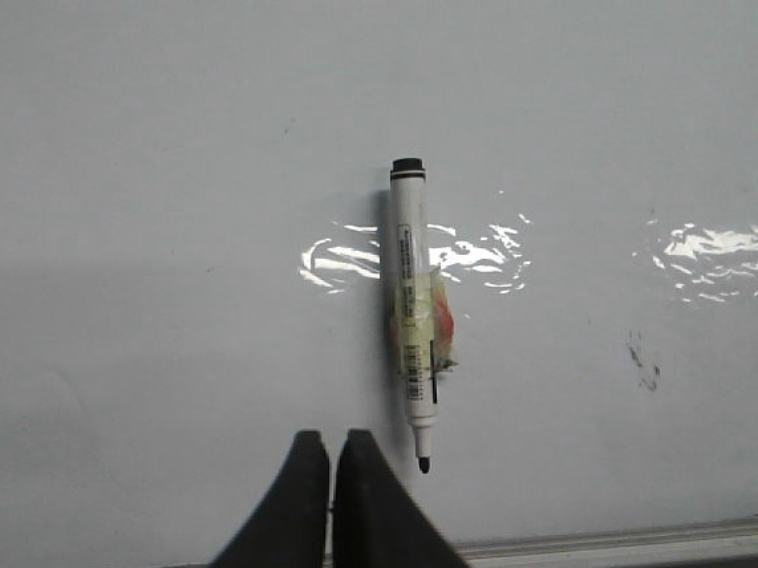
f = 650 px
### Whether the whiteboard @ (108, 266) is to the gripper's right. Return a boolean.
False

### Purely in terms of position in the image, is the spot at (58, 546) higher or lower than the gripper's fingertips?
Lower

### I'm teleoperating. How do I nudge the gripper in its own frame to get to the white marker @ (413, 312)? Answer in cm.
3.6 cm to the right / 3.4 cm down / 15.9 cm forward

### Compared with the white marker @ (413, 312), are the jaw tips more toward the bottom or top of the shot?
Bottom

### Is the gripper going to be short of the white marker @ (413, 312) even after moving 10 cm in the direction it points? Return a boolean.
True

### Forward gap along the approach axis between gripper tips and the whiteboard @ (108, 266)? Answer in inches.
About 6.9 in

